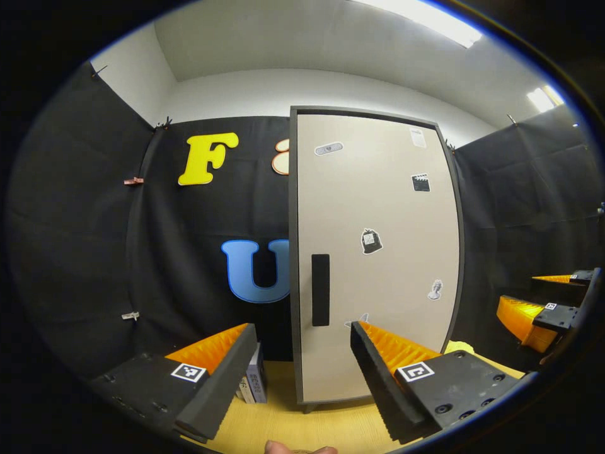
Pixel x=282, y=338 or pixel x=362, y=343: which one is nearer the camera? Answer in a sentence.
In the comparison between pixel x=282, y=338 and pixel x=362, y=343, the closer to the camera is pixel x=362, y=343.
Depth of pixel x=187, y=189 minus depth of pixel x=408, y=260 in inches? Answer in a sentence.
Pixel x=187, y=189 sits deeper in the scene than pixel x=408, y=260, by 17.3 inches.
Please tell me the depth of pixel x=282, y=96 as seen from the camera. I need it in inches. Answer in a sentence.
The camera is separated from pixel x=282, y=96 by 37.5 inches.
